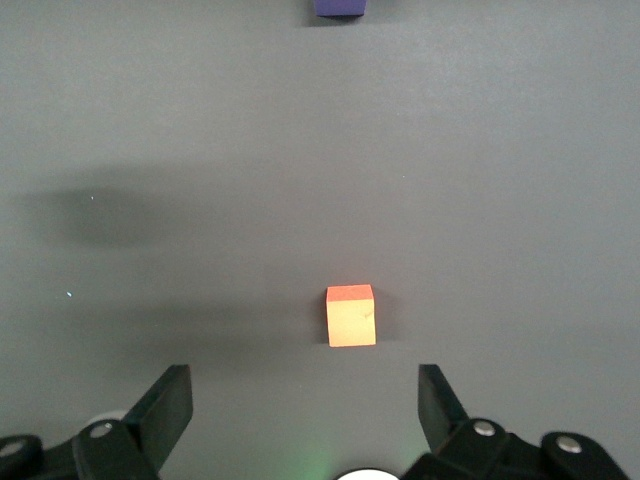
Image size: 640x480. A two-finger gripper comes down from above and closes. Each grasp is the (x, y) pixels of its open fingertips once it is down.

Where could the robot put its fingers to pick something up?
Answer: [[321, 314], [379, 312]]

